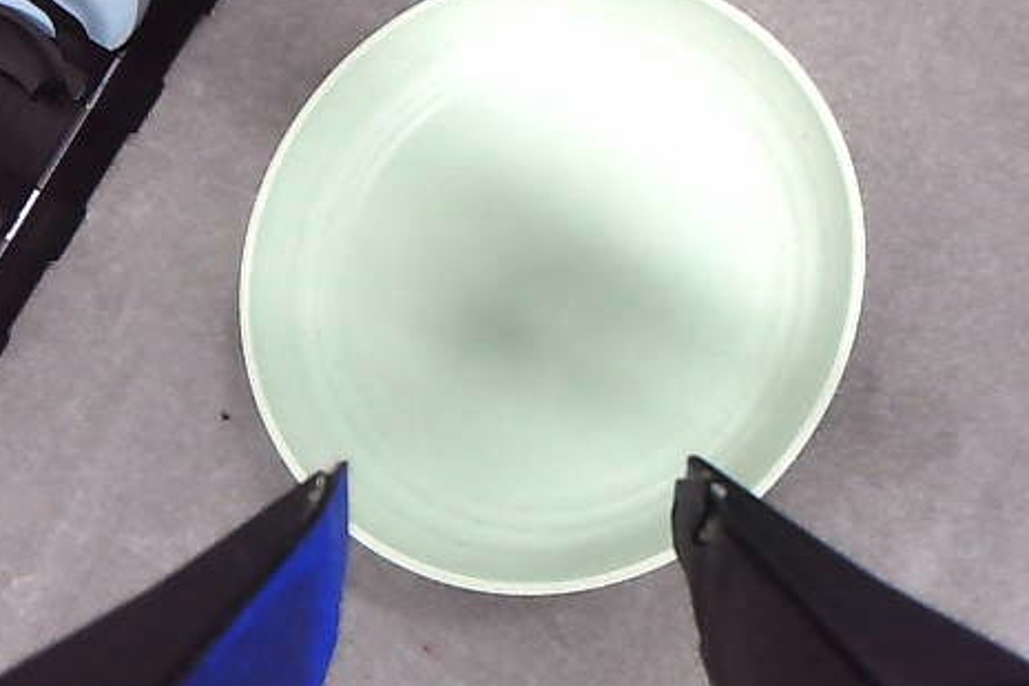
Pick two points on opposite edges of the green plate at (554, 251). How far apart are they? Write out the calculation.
True size ≈ 20.1 cm
Edges: (288, 466), (813, 84)
Apparent size = √((813 - 288)² + (466 - 84)²) = 649 px
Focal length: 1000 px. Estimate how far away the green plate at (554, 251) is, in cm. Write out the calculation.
Depth = focal length × true size / apparent size = 1000 × 20.1 / 649 = 31.0 cm
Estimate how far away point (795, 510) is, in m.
0.30
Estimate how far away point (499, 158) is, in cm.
35.0
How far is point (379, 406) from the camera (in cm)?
34.0
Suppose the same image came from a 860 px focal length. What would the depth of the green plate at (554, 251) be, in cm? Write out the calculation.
Depth = focal length × true size / apparent size = 860 × 20.1 / 649 = 26.6 cm
